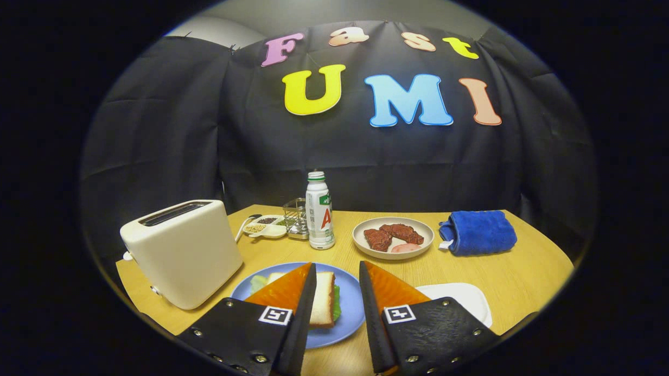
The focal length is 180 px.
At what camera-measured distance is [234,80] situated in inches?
27.91

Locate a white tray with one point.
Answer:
(464, 300)

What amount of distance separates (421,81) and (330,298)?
855mm

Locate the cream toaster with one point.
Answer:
(183, 252)

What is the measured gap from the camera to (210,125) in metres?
0.722

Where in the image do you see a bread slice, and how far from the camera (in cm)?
(323, 299), 16.5 cm

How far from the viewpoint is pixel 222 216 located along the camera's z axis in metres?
0.263

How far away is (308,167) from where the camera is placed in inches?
28.52

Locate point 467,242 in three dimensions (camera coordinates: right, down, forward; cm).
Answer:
(27.0, 12.6, 26.0)

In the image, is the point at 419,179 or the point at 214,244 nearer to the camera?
the point at 214,244

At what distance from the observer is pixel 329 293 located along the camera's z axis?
174 mm

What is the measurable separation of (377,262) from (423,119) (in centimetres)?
60.8

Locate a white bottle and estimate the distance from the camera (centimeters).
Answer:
(319, 211), 38.7 centimeters

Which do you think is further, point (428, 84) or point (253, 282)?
point (428, 84)

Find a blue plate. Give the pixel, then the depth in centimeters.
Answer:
[349, 311], 17.8 centimeters

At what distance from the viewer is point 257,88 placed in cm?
71.2

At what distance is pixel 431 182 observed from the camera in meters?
0.613

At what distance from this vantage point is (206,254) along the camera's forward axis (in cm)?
20.2

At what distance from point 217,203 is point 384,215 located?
525mm

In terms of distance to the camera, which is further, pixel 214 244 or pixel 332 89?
pixel 332 89

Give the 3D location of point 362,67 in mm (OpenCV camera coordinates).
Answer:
(123, -635, 600)

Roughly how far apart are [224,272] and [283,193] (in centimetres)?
56.7

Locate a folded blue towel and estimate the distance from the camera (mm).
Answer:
[478,232], 263 mm
